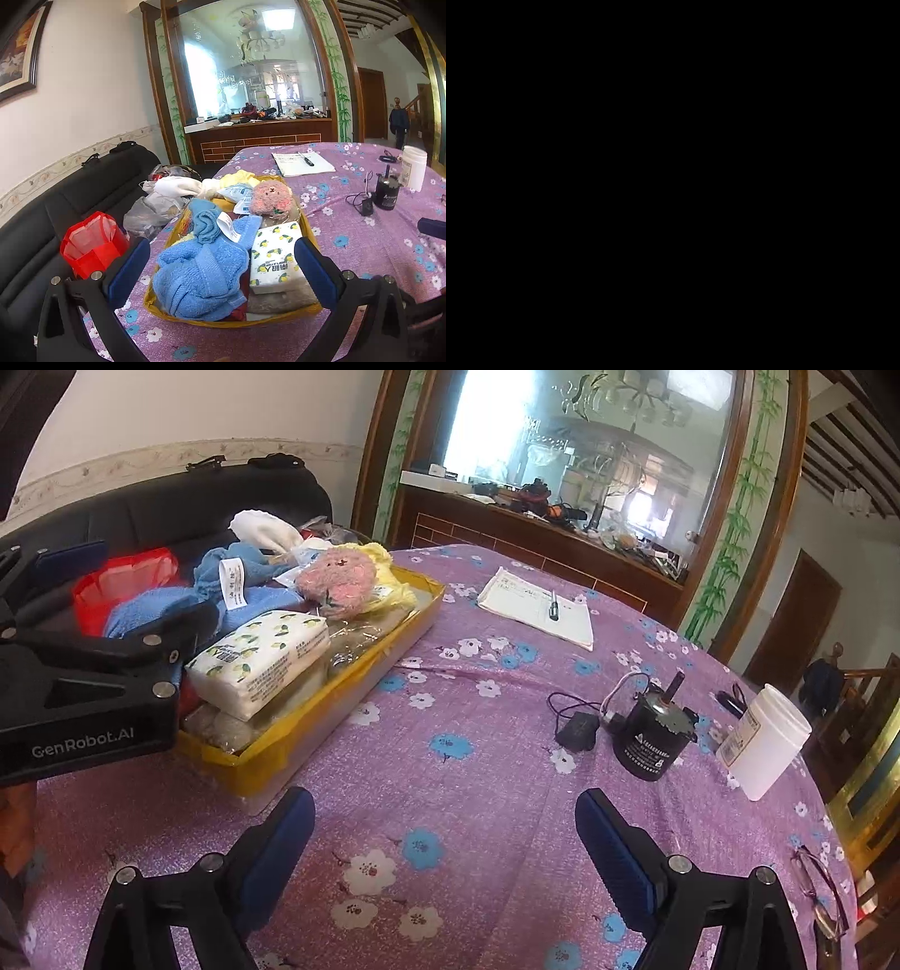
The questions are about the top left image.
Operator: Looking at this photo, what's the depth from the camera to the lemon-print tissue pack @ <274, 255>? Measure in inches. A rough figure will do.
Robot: 6 inches from the camera.
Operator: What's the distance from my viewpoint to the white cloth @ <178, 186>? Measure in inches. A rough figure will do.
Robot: Around 12 inches.
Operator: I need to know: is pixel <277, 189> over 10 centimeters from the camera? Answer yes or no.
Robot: yes
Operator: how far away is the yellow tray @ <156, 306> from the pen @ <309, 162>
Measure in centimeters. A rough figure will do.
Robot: approx 54 centimeters
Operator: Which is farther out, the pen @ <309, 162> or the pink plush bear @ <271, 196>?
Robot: Farther: the pen
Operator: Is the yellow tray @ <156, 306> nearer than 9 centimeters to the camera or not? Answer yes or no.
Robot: no
